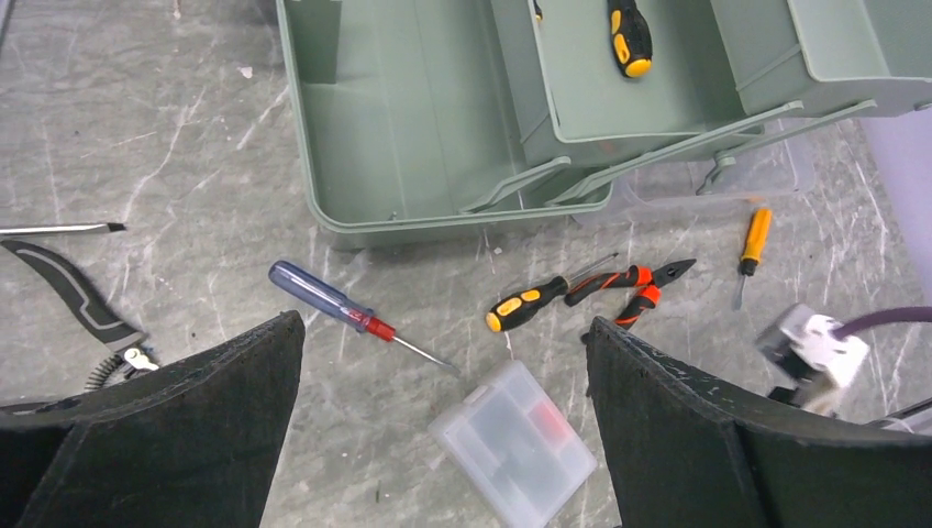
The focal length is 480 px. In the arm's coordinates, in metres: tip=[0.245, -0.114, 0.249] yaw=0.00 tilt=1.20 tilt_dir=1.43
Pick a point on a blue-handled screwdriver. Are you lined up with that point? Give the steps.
Blue-handled screwdriver: at (330, 299)
Where the gripper would land if lowered straight down: (352, 370)
Gap right in the picture ≈ -0.023 m
Gap up in the picture ≈ 0.051 m
Picture right, in the arm's axes = (cos(yaw), sin(yaw)) = (cos(0.00), sin(0.00)) = (1.000, 0.000)
Picture up, in the arm's axes = (-sin(yaw), cos(yaw)) = (0.000, 1.000)
Move = gap right · picture right + gap up · picture up = -0.023 · (1.000, 0.000) + 0.051 · (0.000, 1.000) = (-0.023, 0.051) m
Goal = tip + move = (0.245, -0.114) + (-0.023, 0.051) = (0.222, -0.063) m
Length of the move = √((-0.023)² + 0.051²) = 0.056 m
Lined up (within 0.02 m)? 0.056 ≥ 0.02, so no
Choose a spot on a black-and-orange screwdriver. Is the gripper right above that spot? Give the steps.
Black-and-orange screwdriver: at (528, 305)
Where the gripper would land if lowered straight down: (352, 370)
Gap right in the picture ≈ 0.137 m
Gap up in the picture ≈ 0.057 m
Picture right, in the arm's axes = (cos(yaw), sin(yaw)) = (cos(0.00), sin(0.00)) = (1.000, 0.000)
Picture up, in the arm's axes = (-sin(yaw), cos(yaw)) = (0.000, 1.000)
Move = gap right · picture right + gap up · picture up = 0.137 · (1.000, 0.000) + 0.057 · (0.000, 1.000) = (0.137, 0.057) m
Goal = tip + move = (0.245, -0.114) + (0.137, 0.057) = (0.382, -0.057) m
Length of the move = √(0.137² + 0.057²) = 0.148 m
Lined up (within 0.02 m)? 0.148 ≥ 0.02, so no
